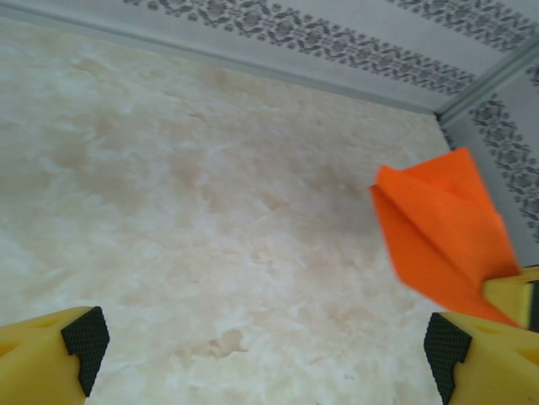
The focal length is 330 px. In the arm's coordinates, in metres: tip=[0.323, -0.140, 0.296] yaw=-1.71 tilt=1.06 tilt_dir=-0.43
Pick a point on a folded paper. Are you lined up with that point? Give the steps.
Folded paper: pixel (438, 228)
Where the gripper would land if it went straight down: (133, 376)
Gap right in the picture ≈ 0.205 m
Gap up in the picture ≈ 0.110 m
Picture right, in the arm's axes = (cos(yaw), sin(yaw)) = (cos(-1.71), sin(-1.71)) = (-0.139, -0.990)
Picture up, in the arm's axes = (-sin(yaw), cos(yaw)) = (0.990, -0.139)
Move = gap right × picture right + gap up × picture up = 0.205 × (-0.139, -0.990) + 0.110 × (0.990, -0.139) = (0.080, -0.218) m
Target = tip + move = (0.323, -0.140) + (0.080, -0.218) = (0.403, -0.358) m
Length of the move = √(0.080² + (-0.218)²) = 0.232 m
Lined up (within 0.02 m)? 0.232 ≥ 0.02, so no
